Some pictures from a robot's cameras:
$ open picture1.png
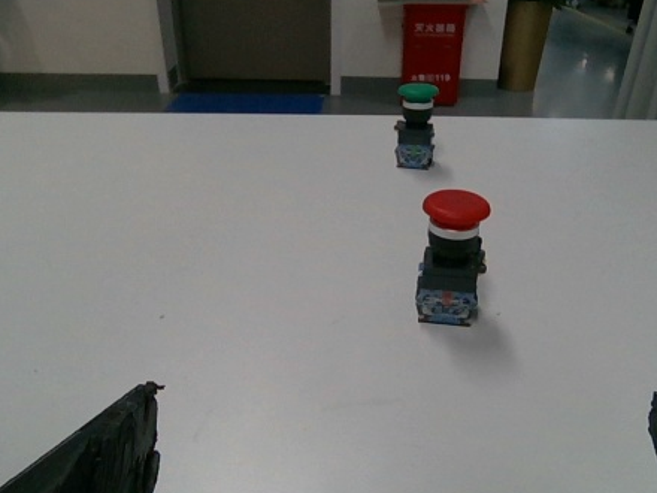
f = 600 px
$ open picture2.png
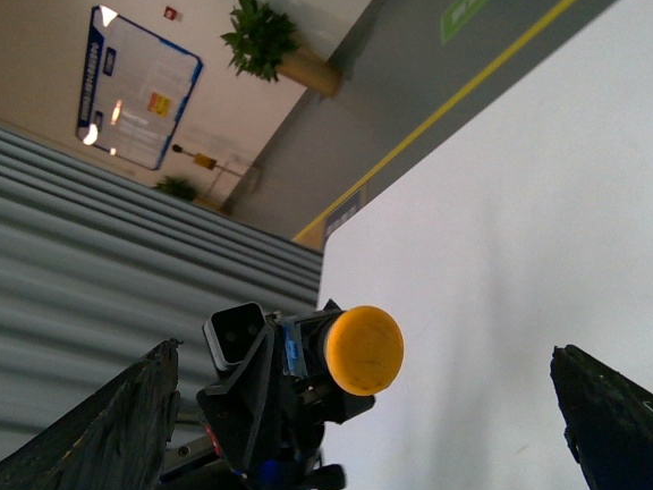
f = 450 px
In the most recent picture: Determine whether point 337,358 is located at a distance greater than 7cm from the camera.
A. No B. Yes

B.

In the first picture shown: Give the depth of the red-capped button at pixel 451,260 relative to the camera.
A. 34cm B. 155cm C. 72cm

A.

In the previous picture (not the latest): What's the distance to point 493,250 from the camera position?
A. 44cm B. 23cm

A.

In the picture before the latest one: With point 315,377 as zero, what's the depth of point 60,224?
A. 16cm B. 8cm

A.

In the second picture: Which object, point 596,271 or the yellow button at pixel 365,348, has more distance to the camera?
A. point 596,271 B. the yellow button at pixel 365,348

A.

